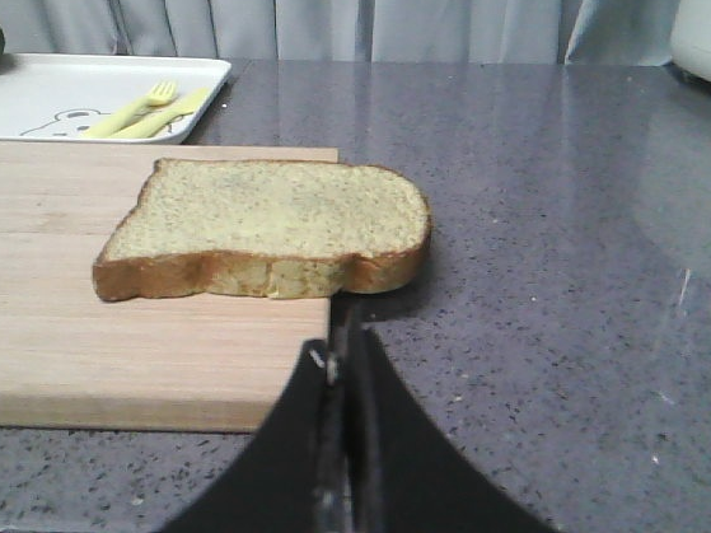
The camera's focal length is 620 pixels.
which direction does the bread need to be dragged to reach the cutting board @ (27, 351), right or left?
Left.
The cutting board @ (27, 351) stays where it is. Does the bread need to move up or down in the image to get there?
Down.
